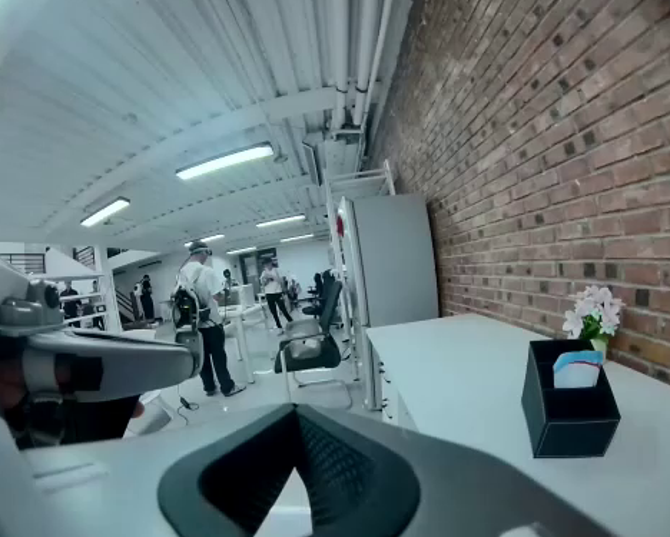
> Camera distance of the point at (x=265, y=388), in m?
1.834 meters
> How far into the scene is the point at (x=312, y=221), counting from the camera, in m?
4.032 meters
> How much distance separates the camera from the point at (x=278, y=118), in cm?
188.1 centimeters
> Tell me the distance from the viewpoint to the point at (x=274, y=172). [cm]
329.0 centimeters
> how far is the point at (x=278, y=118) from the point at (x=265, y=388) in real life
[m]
2.669 meters
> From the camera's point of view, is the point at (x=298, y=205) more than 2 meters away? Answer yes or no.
yes
